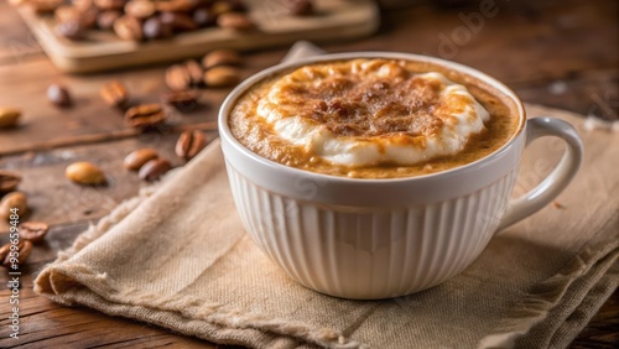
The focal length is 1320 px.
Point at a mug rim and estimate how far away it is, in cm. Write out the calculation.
Position in the image: (354, 56)
Edges: (218, 115), (525, 113)
Apparent size = sqrt((525 - 218)**2 + (115 - 113)**2) = 307 px
Real size ~ 10.7 cm
Depth = focal length * real size / apparent size = 1320 * 10.7 / 307 = 46.0 cm
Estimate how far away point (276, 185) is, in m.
0.419
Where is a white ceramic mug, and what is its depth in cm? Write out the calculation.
Position in the image: (385, 211)
Edges: (244, 220), (573, 176)
Apparent size = sqrt((573 - 244)**2 + (220 - 176)**2) = 332 px
Real size ~ 10.7 cm
Depth = focal length * real size / apparent size = 1320 * 10.7 / 332 = 42.5 cm
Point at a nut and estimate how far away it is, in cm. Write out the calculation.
Position in the image: (84, 173)
Edges: (64, 170), (104, 178)
Apparent size = sqrt((104 - 64)**2 + (178 - 170)**2) = 41 px
Real size ~ 1.6 cm
Depth = focal length * real size / apparent size = 1320 * 1.6 / 41 = 51.5 cm
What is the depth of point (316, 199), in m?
0.413
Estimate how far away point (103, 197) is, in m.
0.524
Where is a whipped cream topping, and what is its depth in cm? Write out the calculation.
Position in the image: (373, 114)
Edges: (259, 107), (487, 119)
Apparent size = sqrt((487 - 259)**2 + (119 - 107)**2) = 228 px
Real size ~ 7.6 cm
Depth = focal length * real size / apparent size = 1320 * 7.6 / 228 = 44.0 cm
